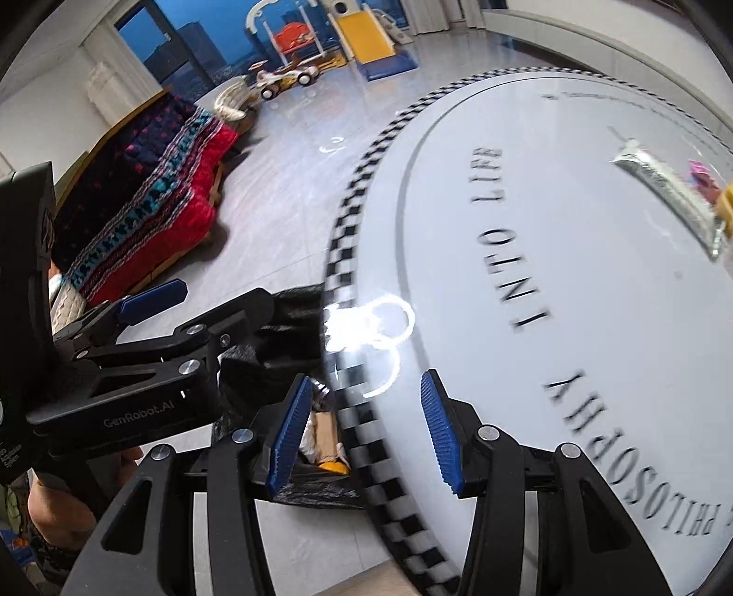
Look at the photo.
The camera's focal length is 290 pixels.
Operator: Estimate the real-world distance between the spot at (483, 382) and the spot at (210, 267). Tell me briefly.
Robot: 43.2 inches
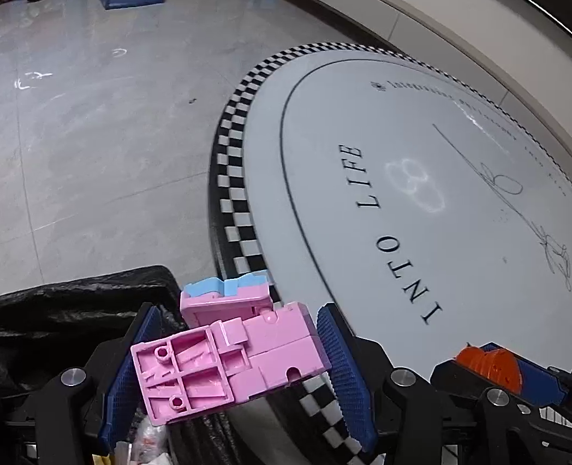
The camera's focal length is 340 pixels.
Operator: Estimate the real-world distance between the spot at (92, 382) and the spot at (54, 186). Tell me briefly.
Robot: 31.1 inches
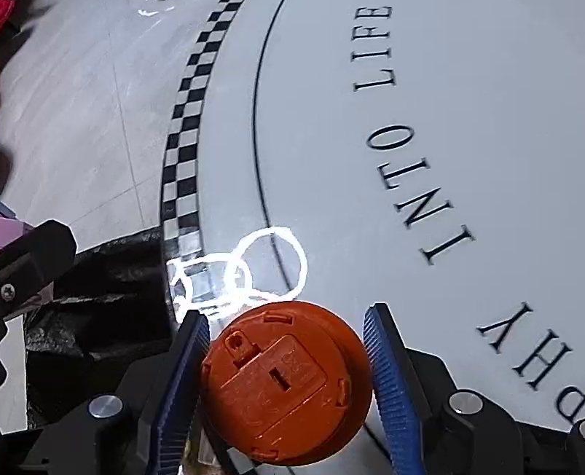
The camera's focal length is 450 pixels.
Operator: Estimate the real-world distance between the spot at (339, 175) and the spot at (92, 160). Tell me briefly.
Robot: 32.6 inches
